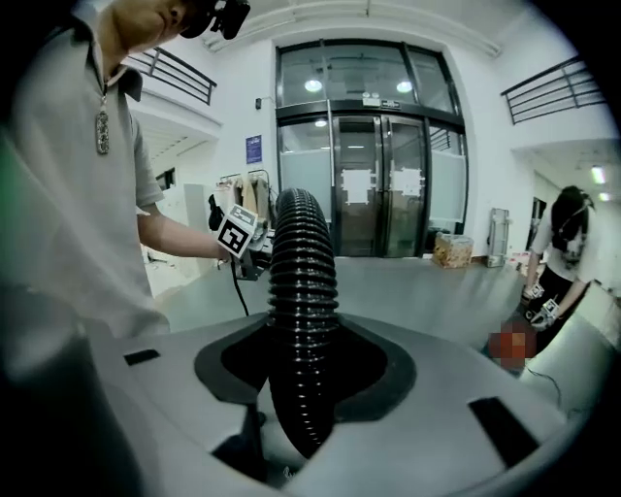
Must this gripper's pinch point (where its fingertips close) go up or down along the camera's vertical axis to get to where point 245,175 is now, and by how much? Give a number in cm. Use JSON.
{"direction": "up", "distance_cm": 108.7}

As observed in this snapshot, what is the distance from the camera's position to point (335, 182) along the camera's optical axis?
7.726 feet

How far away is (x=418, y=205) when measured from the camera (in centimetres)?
219.5

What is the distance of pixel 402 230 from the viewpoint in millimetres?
2378

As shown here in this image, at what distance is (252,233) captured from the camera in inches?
10.45

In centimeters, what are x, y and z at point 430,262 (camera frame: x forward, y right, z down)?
(219.9, 226.6, 37.4)

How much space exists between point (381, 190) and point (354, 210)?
575 millimetres

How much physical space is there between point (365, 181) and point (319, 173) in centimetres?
78.9

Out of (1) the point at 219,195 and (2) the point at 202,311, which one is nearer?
(2) the point at 202,311

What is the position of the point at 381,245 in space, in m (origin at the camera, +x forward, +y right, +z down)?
(2.515, 1.390, 0.055)

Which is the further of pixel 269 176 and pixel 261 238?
pixel 269 176

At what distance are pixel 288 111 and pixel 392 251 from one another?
3176 mm

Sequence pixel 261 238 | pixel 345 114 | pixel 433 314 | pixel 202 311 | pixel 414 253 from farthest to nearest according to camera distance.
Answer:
pixel 414 253 → pixel 345 114 → pixel 202 311 → pixel 433 314 → pixel 261 238

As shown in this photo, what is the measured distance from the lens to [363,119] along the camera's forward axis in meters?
1.968

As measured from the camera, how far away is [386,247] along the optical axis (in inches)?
98.38

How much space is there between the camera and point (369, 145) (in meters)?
2.091

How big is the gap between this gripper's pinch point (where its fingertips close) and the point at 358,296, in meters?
1.708

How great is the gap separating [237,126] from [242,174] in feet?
3.190

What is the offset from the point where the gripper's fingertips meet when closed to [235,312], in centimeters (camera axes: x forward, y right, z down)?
(133.2, -76.5, 71.6)

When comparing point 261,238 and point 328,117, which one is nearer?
point 261,238

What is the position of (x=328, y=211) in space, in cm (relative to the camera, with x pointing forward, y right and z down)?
(255.3, 40.1, -54.8)

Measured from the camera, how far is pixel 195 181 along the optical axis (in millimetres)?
2486

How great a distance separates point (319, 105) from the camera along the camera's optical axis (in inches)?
77.50

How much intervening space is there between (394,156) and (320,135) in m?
1.312

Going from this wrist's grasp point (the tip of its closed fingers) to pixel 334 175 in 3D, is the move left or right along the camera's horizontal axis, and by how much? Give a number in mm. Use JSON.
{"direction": "right", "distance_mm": 483}

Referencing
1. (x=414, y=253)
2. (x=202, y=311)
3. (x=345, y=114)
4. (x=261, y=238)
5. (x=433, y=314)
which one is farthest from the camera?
(x=414, y=253)

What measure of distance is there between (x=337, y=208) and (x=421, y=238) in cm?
168.7
